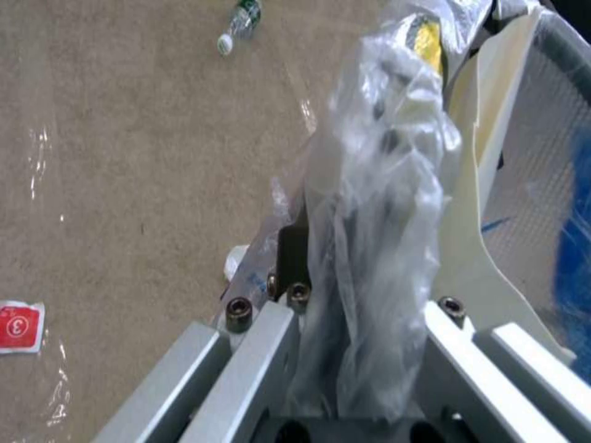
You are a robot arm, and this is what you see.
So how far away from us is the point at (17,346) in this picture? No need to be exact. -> 376 mm.
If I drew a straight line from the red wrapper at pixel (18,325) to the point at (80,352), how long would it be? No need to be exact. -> 76 mm.
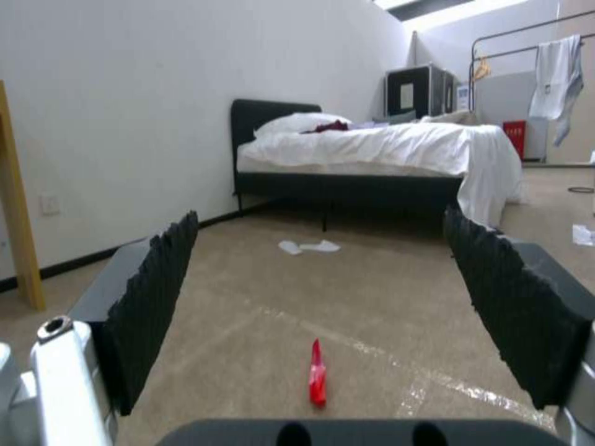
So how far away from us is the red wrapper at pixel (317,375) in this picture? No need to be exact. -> 851 mm.
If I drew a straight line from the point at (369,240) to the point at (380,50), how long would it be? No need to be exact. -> 3746 mm.
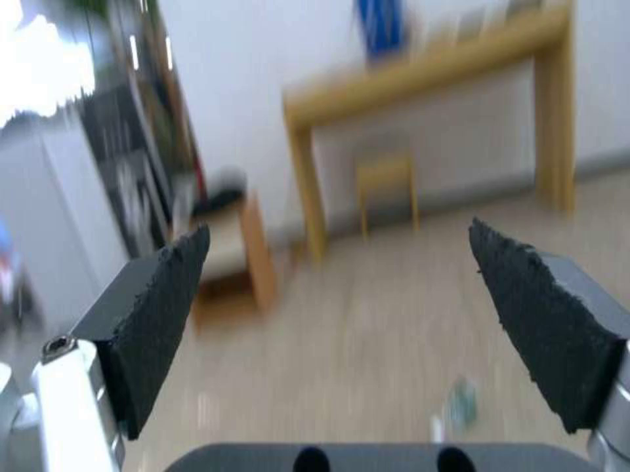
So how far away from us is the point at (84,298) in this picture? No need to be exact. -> 2000 mm.
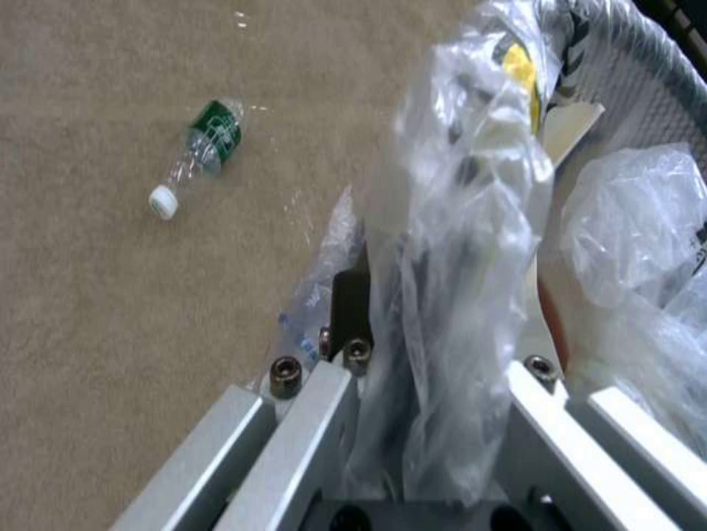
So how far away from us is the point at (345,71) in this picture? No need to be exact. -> 767 mm.
